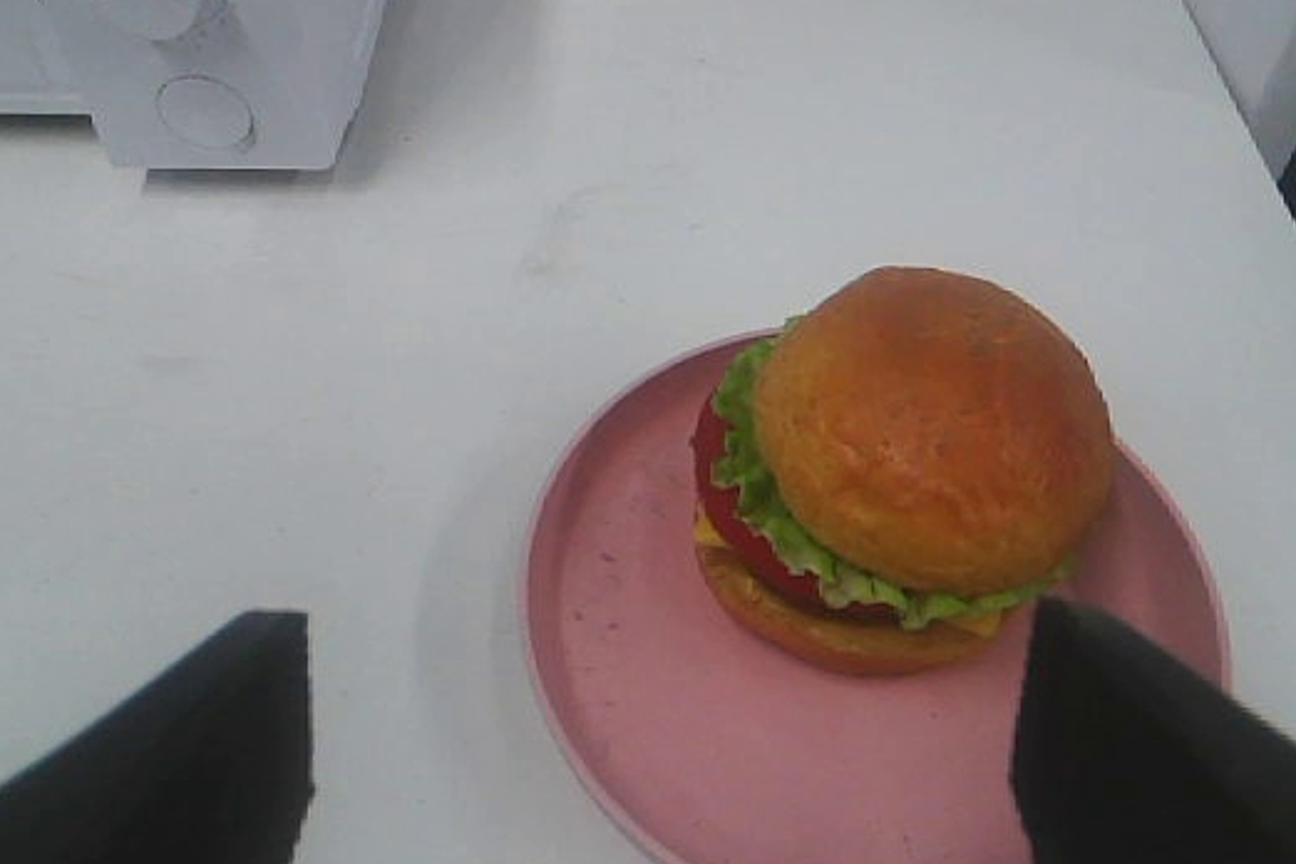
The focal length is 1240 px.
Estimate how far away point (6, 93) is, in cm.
48.8
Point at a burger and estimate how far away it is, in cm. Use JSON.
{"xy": [904, 453], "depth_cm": 32.3}
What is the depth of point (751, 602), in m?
0.369
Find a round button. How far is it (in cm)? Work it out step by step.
Pixel: (204, 110)
Opposite edges: (160, 111), (249, 111)
Size in the image = 249 - 160 = 89 px
Physical size ≈ 3.5 cm
Distance = focal length · physical size / size in the image = 1240 · 3.5 / 89 = 48.8 cm
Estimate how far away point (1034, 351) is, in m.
0.335
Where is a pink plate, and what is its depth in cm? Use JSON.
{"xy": [832, 805], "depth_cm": 35.4}
